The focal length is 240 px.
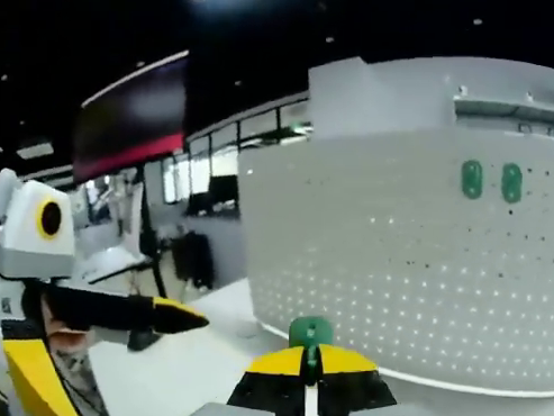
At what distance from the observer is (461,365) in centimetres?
20.6

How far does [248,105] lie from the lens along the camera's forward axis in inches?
163.96

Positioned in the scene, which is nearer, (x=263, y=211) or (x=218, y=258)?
(x=263, y=211)

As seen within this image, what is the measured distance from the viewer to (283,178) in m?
0.39

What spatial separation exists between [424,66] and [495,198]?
9.481ft

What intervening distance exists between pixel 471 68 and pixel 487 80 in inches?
9.01

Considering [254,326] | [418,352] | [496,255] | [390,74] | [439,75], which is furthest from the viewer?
[390,74]

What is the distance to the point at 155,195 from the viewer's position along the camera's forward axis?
5088 mm

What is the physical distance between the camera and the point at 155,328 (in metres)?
0.14

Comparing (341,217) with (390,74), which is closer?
(341,217)

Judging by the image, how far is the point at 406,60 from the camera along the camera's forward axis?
85.51 inches

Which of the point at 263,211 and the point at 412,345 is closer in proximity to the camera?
the point at 412,345

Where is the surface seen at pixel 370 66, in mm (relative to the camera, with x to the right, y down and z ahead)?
(1095, -1846, 2487)

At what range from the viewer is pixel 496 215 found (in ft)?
0.60

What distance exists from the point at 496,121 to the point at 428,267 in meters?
2.59

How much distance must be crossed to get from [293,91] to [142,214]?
11.399 feet

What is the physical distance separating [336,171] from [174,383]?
444 mm

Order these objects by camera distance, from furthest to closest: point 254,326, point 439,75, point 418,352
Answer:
point 439,75
point 254,326
point 418,352

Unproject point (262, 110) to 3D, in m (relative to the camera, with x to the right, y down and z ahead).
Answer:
(-0.316, -1.832, 4.230)

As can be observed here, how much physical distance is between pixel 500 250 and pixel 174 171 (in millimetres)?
6167

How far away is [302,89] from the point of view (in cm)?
352.3

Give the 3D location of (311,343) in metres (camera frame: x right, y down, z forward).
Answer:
(0.017, 0.070, 0.108)

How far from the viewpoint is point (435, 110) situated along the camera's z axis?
2.07 metres
